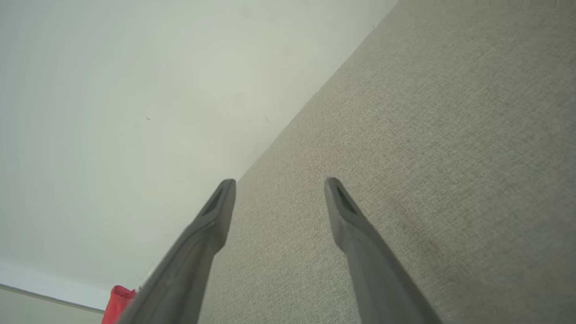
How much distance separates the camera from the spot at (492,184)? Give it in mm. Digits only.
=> 126
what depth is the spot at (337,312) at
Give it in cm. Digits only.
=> 15.7
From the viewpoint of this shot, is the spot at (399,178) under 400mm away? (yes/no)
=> yes
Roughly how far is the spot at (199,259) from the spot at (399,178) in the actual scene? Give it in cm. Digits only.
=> 15.9
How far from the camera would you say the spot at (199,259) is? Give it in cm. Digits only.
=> 7.0
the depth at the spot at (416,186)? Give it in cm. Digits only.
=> 16.1
